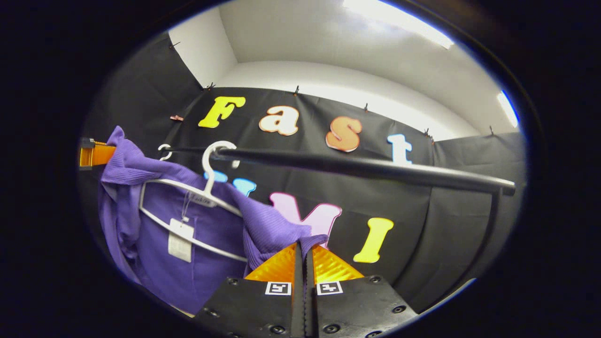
Which is closer to the camera if you compare the spot at (209, 79) and the spot at (219, 169)? Tell me briefly.
=> The spot at (219, 169), it seems.
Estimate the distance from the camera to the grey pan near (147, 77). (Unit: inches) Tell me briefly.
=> The camera can't see the grey pan from here.
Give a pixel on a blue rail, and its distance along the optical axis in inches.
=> This photo doesn't show any blue rail.
How far is the spot at (357, 231) from where the picture was taken, in inches? Tell me briefly.
=> That's 24.6 inches.
Looking at this photo, would you say the spot at (377, 123) is nearer to the camera than the black rail near (375, 166)? (yes/no)
=> no
